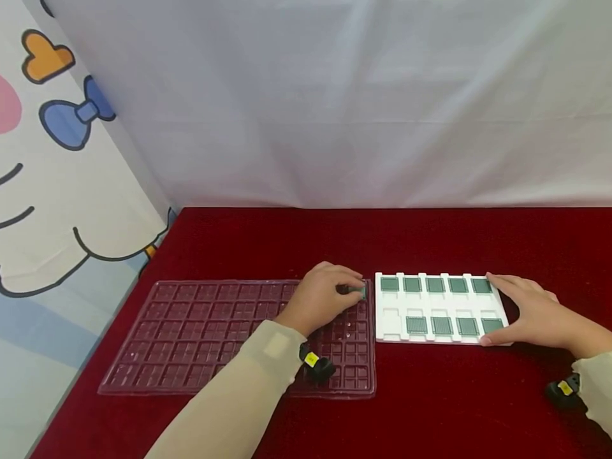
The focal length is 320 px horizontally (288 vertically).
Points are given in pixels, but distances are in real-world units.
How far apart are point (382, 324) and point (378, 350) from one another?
4.3cm

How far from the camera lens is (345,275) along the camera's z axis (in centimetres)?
49.9

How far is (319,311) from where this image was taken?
1.481 feet

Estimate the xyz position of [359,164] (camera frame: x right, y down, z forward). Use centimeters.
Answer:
(10.1, -13.4, 59.9)

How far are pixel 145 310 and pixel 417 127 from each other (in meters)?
0.57

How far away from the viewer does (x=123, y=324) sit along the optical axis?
57.7cm

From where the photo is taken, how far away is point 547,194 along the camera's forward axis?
0.59 meters

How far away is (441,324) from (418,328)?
3.6cm

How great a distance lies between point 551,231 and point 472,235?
0.508ft

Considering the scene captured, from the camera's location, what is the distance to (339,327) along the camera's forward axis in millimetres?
510

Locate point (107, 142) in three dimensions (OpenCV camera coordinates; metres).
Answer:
(-0.330, -0.162, 0.593)

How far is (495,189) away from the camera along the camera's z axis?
597 millimetres

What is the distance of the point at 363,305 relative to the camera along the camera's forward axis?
1.726 ft

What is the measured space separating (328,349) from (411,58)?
0.49m

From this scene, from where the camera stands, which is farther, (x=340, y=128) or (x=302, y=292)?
(x=340, y=128)

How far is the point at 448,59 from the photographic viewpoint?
0.45 metres

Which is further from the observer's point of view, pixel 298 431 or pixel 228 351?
pixel 228 351

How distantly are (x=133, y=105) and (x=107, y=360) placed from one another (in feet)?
1.51

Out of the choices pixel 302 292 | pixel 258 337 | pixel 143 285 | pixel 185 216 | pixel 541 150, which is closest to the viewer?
pixel 258 337

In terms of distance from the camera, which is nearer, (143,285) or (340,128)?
(340,128)

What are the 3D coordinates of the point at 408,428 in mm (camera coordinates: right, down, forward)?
(130, 279, 396)

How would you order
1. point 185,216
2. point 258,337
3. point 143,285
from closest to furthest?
1. point 258,337
2. point 143,285
3. point 185,216

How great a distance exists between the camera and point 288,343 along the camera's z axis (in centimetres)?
41.0
